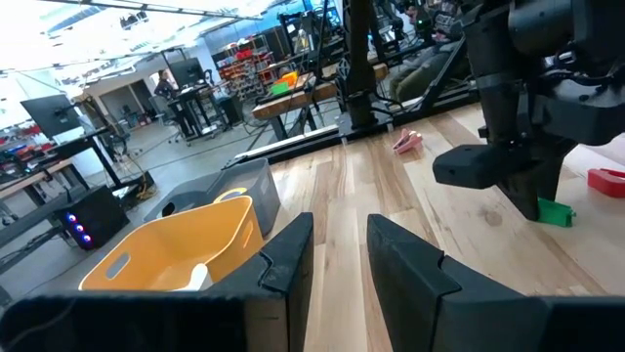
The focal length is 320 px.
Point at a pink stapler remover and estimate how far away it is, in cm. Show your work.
Location: (411, 138)
Opposite edges: (402, 153), (414, 131)
Apparent size = √((414 − 402)² + (153 − 131)²) = 25 px
True size ≈ 4.9 cm
Depth = focal length × true size ÷ apparent size = 320 × 4.9 ÷ 25 = 62.7 cm
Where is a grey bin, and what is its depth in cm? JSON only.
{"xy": [196, 194], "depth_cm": 63.4}
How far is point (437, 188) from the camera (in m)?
0.446
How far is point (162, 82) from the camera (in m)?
4.756
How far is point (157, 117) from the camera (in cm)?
492.5
